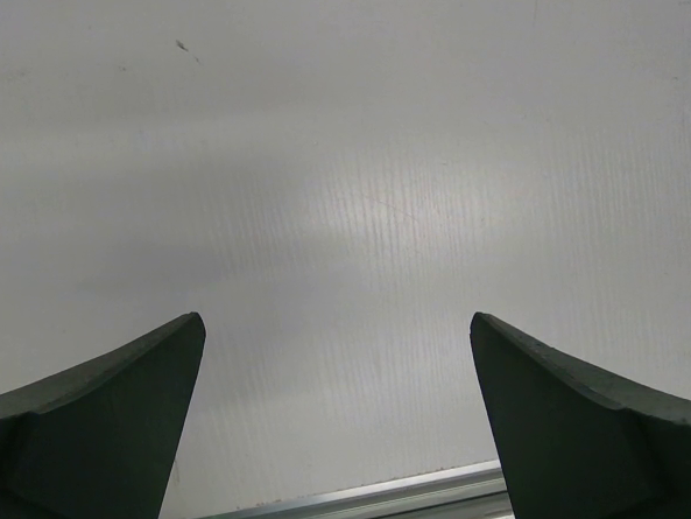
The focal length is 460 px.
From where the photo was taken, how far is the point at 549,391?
9.4cm

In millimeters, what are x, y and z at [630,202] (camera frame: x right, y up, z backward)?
(177, 35, -287)

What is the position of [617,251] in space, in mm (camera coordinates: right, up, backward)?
(170, 5, -289)

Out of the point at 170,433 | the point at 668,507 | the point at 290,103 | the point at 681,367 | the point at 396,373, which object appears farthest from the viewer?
the point at 681,367

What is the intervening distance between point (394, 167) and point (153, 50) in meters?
0.146

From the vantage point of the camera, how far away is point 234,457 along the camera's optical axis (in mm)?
272

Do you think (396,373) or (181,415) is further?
(396,373)

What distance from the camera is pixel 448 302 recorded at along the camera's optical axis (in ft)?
0.913

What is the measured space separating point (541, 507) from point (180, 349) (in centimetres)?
9.9

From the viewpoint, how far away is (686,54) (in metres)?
0.283

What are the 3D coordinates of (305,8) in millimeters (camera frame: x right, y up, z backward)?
(-23, 138, -253)

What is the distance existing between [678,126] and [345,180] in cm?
21.2

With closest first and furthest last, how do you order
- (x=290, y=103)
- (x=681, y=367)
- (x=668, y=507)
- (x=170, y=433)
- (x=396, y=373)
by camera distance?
(x=668, y=507) < (x=170, y=433) < (x=290, y=103) < (x=396, y=373) < (x=681, y=367)

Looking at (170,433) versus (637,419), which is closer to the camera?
(637,419)

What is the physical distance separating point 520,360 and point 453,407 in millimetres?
192

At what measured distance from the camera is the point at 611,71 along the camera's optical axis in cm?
27.8

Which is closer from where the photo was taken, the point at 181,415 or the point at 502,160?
the point at 181,415

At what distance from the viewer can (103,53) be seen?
0.793 ft

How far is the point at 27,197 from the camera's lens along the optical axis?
24.2cm

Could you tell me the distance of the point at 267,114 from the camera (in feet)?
0.836

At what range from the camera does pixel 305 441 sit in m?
0.276

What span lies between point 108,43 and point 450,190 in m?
0.204

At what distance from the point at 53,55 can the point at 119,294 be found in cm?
13.2
